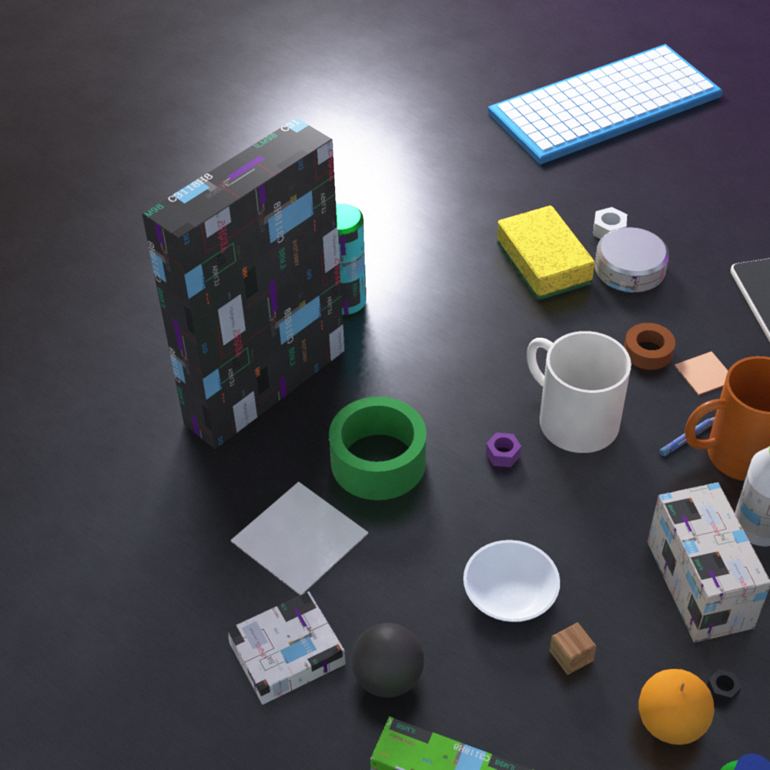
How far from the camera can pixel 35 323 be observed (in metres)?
1.531

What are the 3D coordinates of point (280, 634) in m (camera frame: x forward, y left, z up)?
(1.214, 0.097, -0.233)

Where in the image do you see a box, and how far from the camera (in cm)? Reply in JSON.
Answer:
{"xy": [286, 647], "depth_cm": 120.5}

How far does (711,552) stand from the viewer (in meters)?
1.206

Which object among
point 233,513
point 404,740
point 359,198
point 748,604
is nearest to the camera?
point 404,740

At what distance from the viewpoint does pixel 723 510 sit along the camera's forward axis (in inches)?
48.72

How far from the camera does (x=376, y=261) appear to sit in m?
1.594

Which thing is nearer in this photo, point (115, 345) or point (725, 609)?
point (725, 609)

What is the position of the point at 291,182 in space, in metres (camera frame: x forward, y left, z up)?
(1.256, 0.090, 0.195)

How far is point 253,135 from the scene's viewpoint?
1.764 metres

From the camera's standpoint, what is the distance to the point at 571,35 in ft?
6.284

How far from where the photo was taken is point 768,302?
152.6 cm

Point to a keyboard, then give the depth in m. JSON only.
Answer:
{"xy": [603, 103], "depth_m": 1.774}

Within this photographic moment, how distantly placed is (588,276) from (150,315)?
52.2 centimetres

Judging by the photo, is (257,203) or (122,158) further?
(122,158)

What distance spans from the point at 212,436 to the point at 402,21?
0.848 m

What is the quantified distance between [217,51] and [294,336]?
67.8cm

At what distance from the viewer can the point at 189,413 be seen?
139.3 cm

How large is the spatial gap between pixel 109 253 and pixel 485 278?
0.465m
